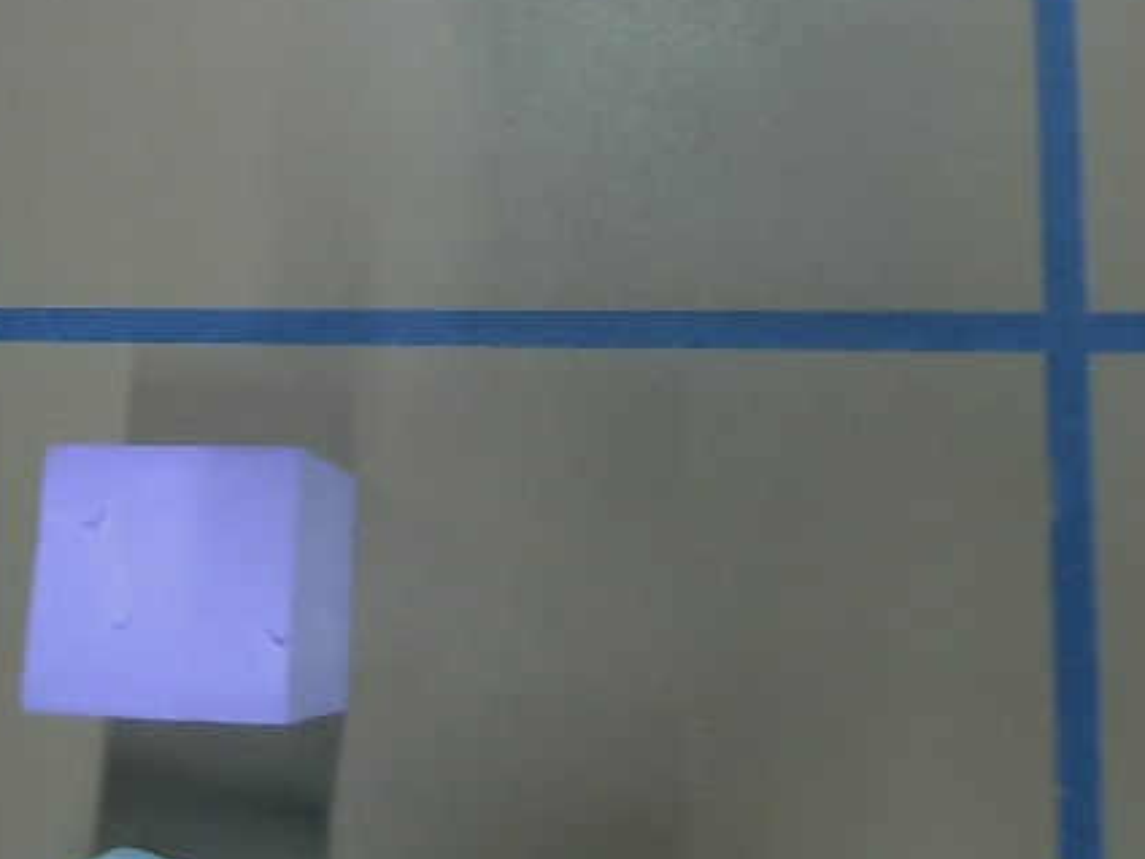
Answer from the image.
Prompt: I need the width of the purple block.
Response: 0.080 m

